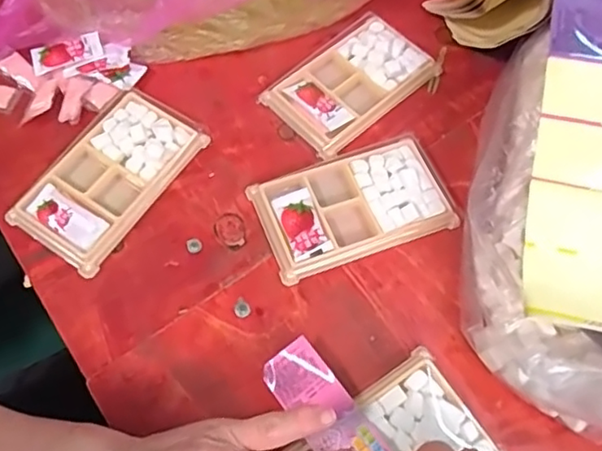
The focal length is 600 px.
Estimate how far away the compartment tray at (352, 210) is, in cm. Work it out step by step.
Edges: (265, 237), (438, 176)
True size ≈ 13.4 cm
Apparent size = √((438 - 265)² + (237 - 176)²) = 183 px
Depth = focal length × true size / apparent size = 600 × 13.4 / 183 = 43.9 cm
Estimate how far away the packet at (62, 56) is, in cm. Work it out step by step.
Edges: (32, 63), (102, 44)
True size ≈ 5.9 cm
Apparent size = √((102 - 32)² + (63 - 44)²) = 73 px
Depth = focal length × true size / apparent size = 600 × 5.9 / 73 = 48.5 cm
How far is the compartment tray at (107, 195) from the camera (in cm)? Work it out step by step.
Edges: (169, 108), (48, 249)
True size ≈ 13.8 cm
Apparent size = √((169 - 48)² + (249 - 108)²) = 186 px
Depth = focal length × true size / apparent size = 600 × 13.8 / 186 = 44.5 cm
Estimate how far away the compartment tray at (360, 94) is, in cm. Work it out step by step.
Edges: (290, 128), (408, 39)
True size ≈ 12.1 cm
Apparent size = √((408 - 290)² + (128 - 39)²) = 148 px
Depth = focal length × true size / apparent size = 600 × 12.1 / 148 = 49.1 cm
